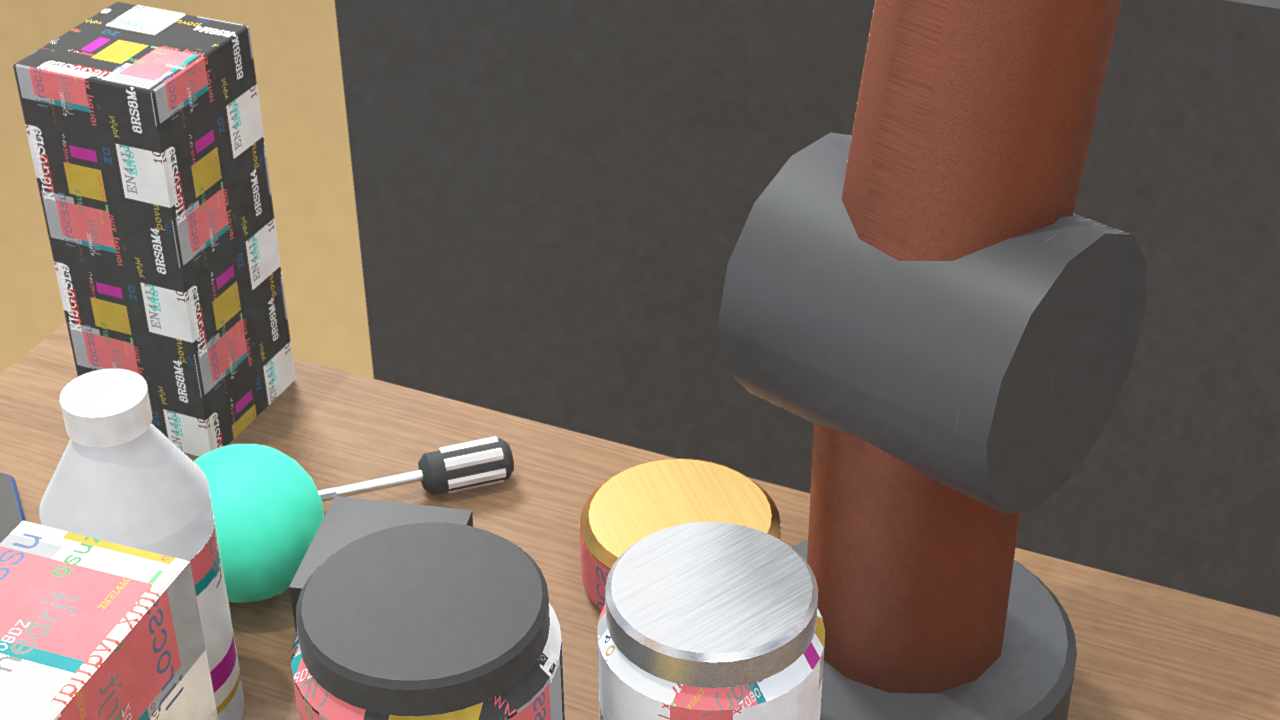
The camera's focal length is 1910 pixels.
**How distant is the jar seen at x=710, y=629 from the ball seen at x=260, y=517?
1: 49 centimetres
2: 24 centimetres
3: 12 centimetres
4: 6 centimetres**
2: 24 centimetres

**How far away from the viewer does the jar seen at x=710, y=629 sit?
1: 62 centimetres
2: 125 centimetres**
1: 62 centimetres

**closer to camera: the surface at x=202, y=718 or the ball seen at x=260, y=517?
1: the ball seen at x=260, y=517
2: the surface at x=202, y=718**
2: the surface at x=202, y=718

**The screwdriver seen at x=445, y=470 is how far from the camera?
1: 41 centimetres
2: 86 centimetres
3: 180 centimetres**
2: 86 centimetres

